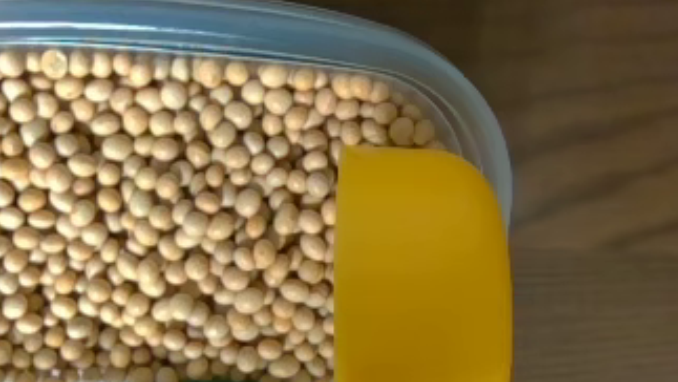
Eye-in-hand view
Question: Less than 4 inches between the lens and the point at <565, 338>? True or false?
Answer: False

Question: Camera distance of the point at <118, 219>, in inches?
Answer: 7.2

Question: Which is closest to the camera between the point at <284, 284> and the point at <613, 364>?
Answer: point at <284, 284>

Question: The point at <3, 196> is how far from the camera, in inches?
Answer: 6.8

